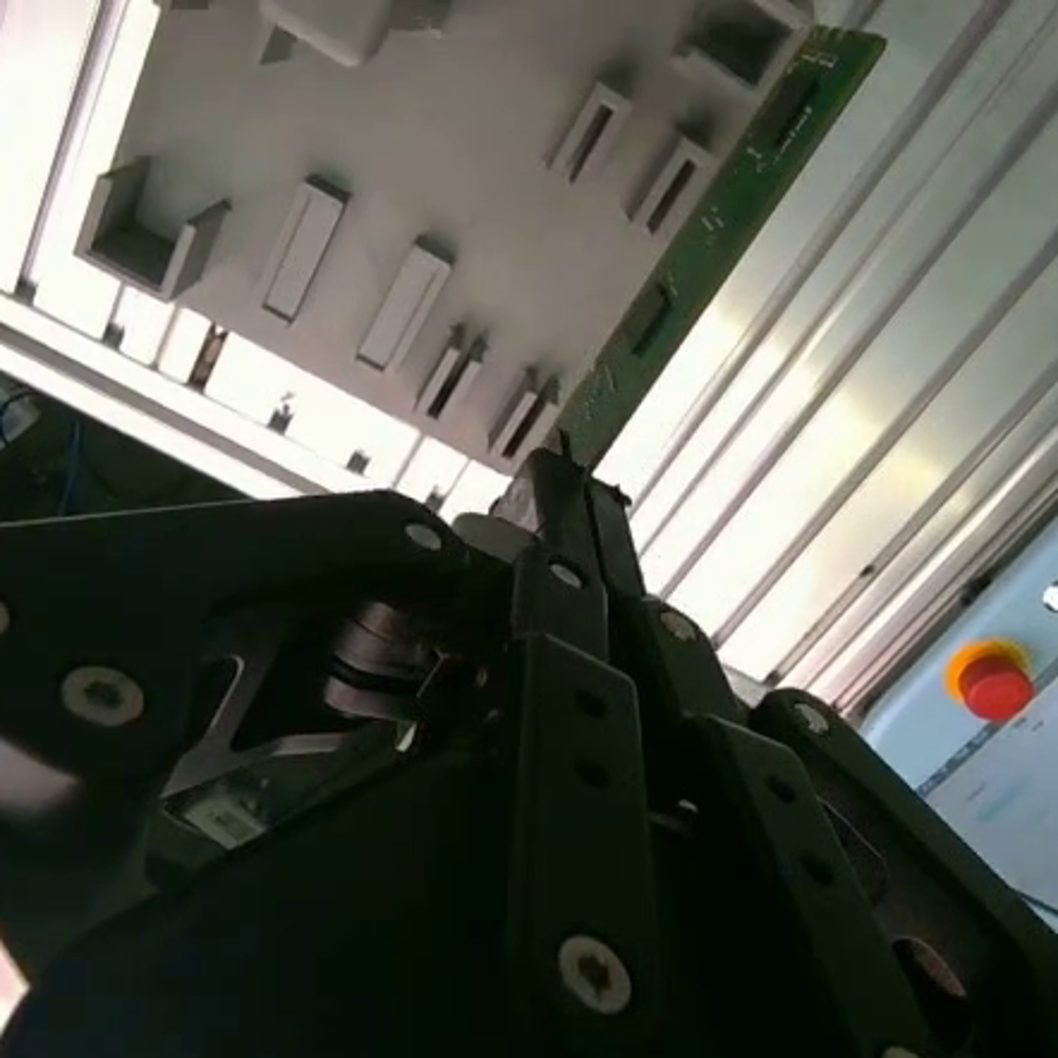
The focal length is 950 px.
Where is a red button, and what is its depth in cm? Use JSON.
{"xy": [994, 683], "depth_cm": 42.3}
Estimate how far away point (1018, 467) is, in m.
0.43
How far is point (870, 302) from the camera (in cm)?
39.3
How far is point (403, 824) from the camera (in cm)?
7.9
